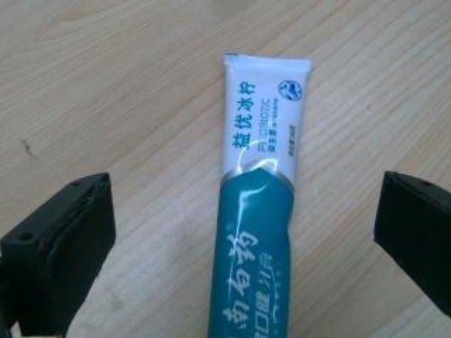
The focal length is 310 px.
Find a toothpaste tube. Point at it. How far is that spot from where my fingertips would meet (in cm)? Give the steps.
Where the fingertips would meet: pixel (239, 186), depth ≈ 11.2 cm
Toothpaste tube: pixel (267, 80), depth ≈ 15.6 cm
Forward = object depth - fingertip depth = 15.6 - 11.2 = 4.4 cm
Right of the fingertips ≈ 1.8 cm
Down from the fingertips ≈ -5.1 cm
Straight-line distance = √(forward² + right² + down²) = √(4.4² + 1.8² + (-5.1)²) = 7.0 cm
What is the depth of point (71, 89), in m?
0.181
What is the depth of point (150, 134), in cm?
16.8
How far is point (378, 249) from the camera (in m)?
0.140
